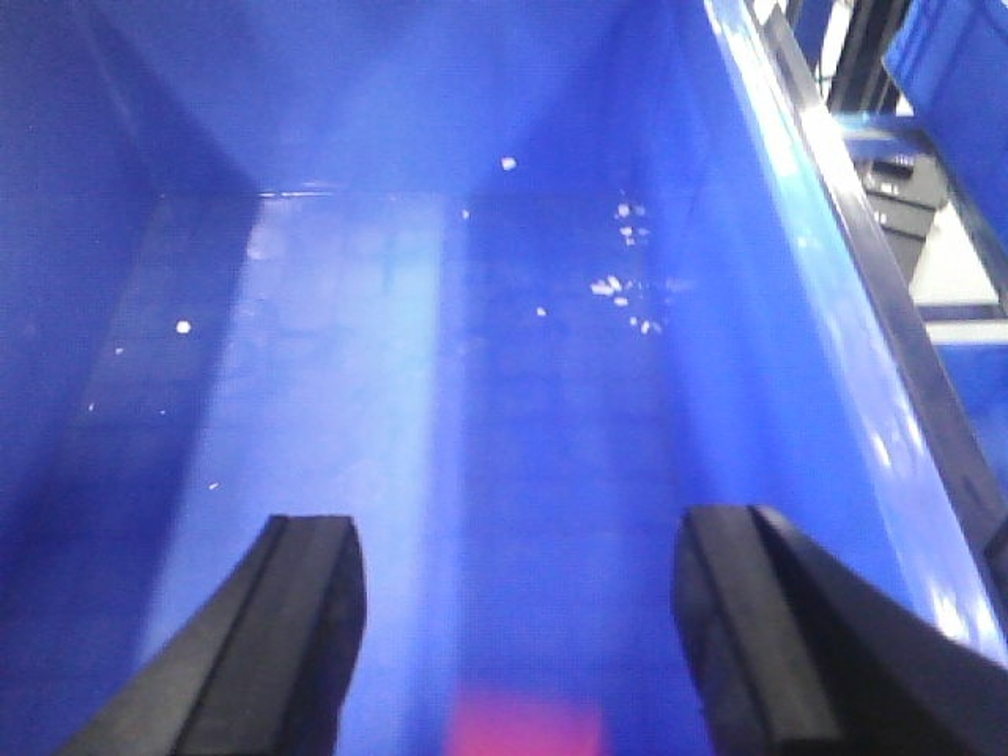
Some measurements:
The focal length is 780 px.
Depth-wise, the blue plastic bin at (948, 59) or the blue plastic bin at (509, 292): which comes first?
The blue plastic bin at (509, 292), it seems.

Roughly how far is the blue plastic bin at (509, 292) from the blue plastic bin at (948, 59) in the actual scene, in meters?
Roughly 0.669 m.

